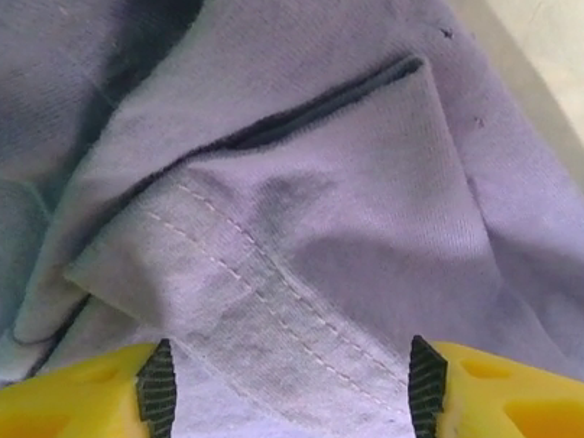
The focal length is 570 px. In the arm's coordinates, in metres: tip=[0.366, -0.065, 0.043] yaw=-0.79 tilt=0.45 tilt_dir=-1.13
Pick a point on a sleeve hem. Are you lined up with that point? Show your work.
Sleeve hem: pixel (252, 275)
Spot straight below the gripper: (273, 338)
Offset right in the picture ≈ -0.001 m
Offset up in the picture ≈ 0.013 m
Picture right, in the arm's axes = (cos(yaw), sin(yaw)) = (cos(-0.79), sin(-0.79)) = (0.704, -0.710)
Picture up, in the arm's axes = (-sin(yaw), cos(yaw)) = (0.710, 0.704)
Move = offset right × picture right + offset up × picture up = -0.001 × (0.704, -0.710) + 0.013 × (0.710, 0.704) = (0.009, 0.010) m
Target = tip + move = (0.366, -0.065) + (0.009, 0.010) = (0.375, -0.055) m
Length of the move = √(0.009² + 0.010²) = 0.013 m
Lined up (within 0.02 m)? 0.013 < 0.02, so yes
